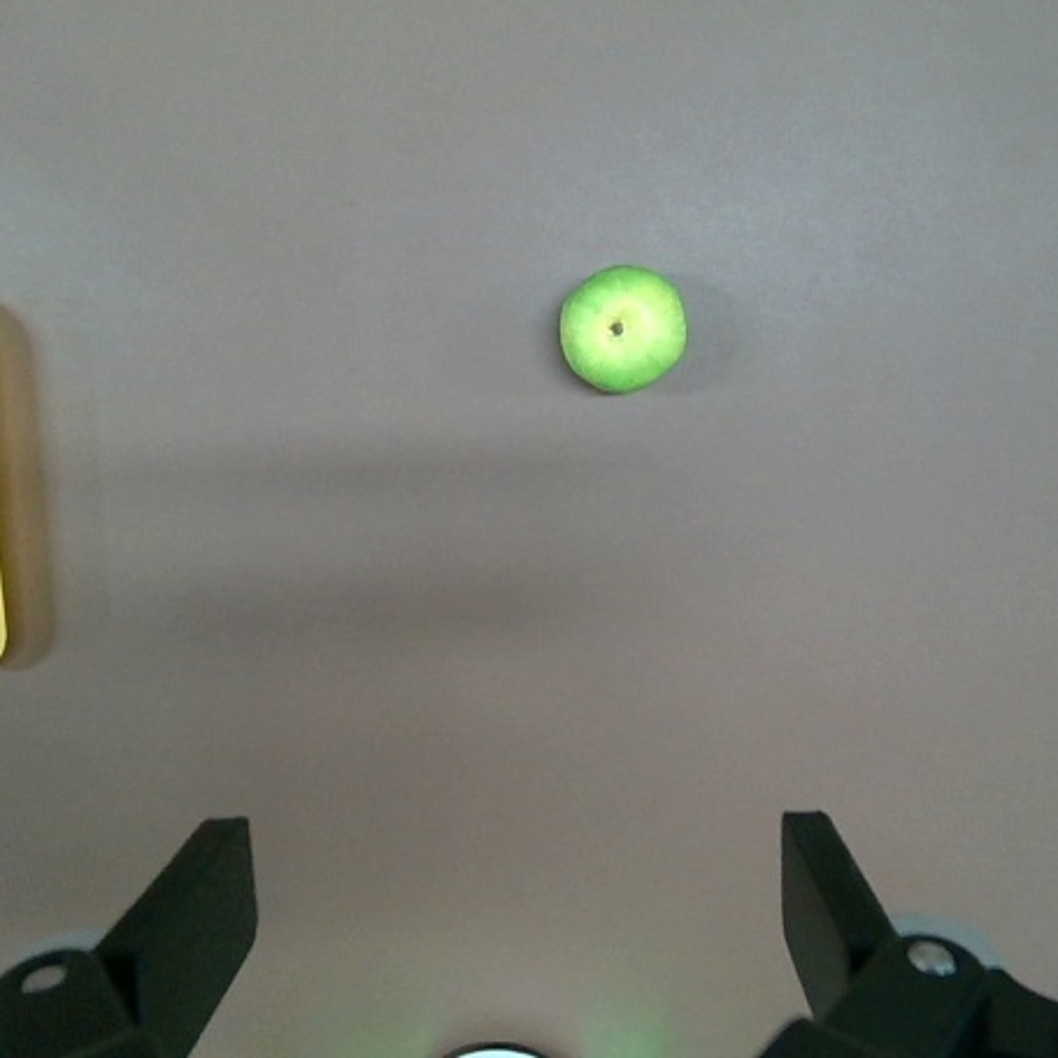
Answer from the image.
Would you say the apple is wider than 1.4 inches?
Yes.
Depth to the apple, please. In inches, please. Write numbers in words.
Twenty-one inches.
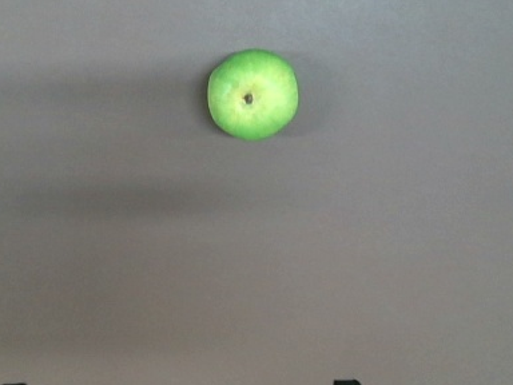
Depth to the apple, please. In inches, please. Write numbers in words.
Seventeen inches.
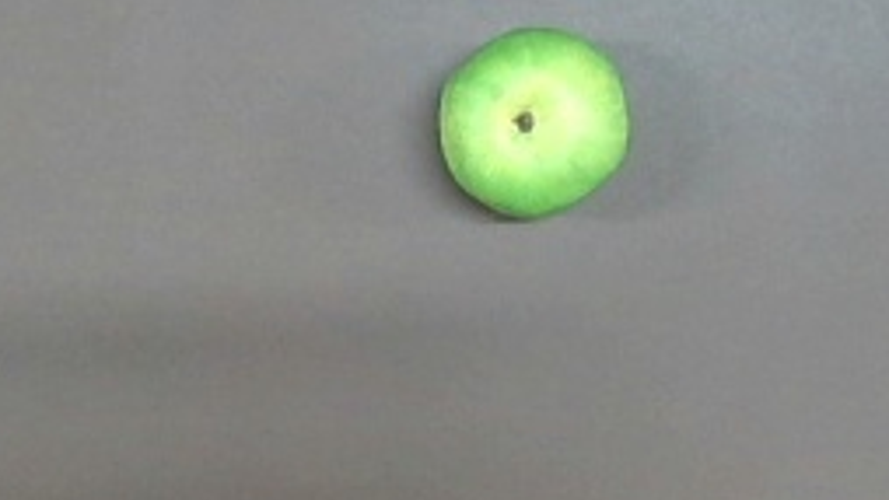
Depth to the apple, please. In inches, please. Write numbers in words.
Twenty-one inches.
